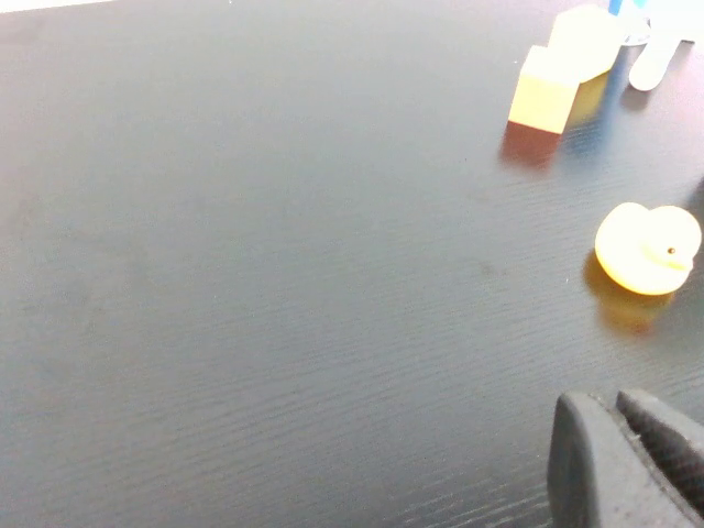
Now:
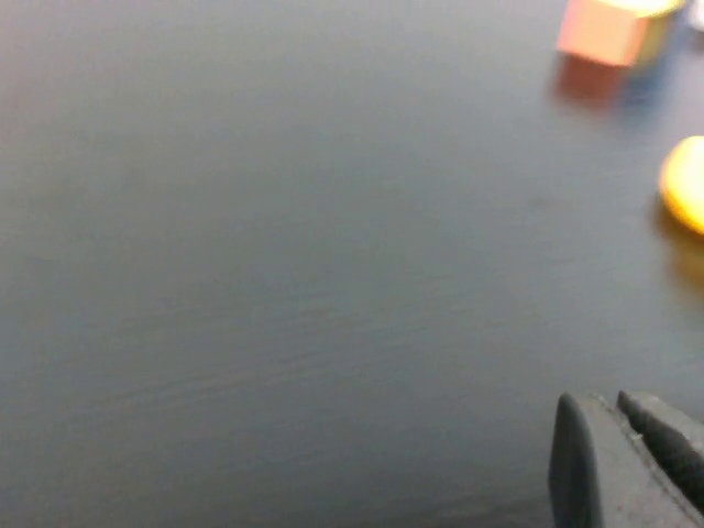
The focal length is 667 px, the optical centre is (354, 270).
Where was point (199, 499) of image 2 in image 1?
out of view
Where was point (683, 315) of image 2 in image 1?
[617, 363]
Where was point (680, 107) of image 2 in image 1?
[612, 167]
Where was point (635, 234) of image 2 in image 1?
[575, 293]
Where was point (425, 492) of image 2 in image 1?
out of view
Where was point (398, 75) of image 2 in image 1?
[365, 159]
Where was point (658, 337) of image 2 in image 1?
[597, 385]
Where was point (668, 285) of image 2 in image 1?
[604, 337]
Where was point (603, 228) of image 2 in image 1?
[548, 289]
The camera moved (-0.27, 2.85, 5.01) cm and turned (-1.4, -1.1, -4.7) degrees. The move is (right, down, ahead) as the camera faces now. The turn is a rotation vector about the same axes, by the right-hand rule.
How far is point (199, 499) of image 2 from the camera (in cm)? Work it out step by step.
In image 1: out of view, so can't triangulate
Depth ≈ 19.2 cm
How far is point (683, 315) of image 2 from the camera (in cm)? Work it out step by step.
In image 1: (617, 363)
Lens distortion: small
Without the rotation = (617, 363) rotated by (1.4, 1.1, 4.7) degrees = (623, 369)
Parallax in x = 623 - 683 = -60 px
Pixels from centre = 623 - 354 = 269 px
Depth = (focal length * move right - pixels from centre * move ahead) / parallax = (667 * (-0.27) - 269 * 5.01) / (-60) = (-180.09 - 1347.69) / (-60) = -1527.78 / (-60) = 25.5 cm
